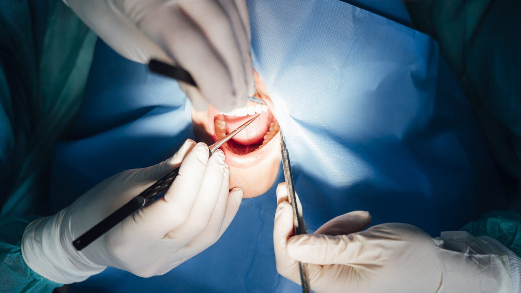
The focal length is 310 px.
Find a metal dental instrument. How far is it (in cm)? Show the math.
Location: (143, 197)
Edge pixels: (74, 246), (258, 114)
Span in the image = √((258 − 74)² + (246 − 114)²) = 226 px
Real span ≈ 16.5 cm
Depth = focal length × real span / span in the image = 310 × 16.5 / 226 = 22.6 cm
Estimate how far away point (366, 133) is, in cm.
31.2
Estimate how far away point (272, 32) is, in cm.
28.7
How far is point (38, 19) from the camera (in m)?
0.350
